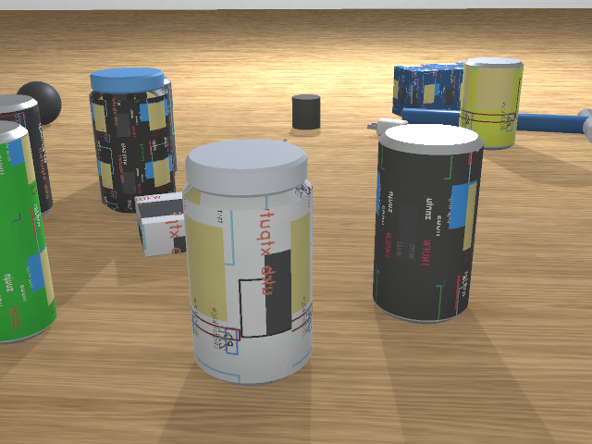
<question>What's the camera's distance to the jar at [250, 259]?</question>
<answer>About 13.2 inches from the camera.</answer>
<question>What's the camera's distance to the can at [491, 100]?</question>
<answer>About 32.3 inches from the camera.</answer>
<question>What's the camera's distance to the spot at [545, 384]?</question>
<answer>About 14.5 inches from the camera.</answer>
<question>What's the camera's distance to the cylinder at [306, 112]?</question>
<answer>About 37.4 inches from the camera.</answer>
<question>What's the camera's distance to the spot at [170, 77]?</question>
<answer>About 57.0 inches from the camera.</answer>
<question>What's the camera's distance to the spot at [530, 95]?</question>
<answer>About 47.5 inches from the camera.</answer>
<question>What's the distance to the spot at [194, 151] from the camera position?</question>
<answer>It's about 14.0 inches away.</answer>
